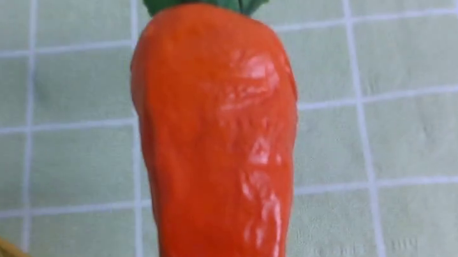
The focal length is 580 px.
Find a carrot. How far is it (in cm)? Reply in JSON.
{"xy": [214, 88], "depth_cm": 9.7}
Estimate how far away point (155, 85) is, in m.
0.099
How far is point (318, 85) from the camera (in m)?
0.241
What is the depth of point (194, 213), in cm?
9.8
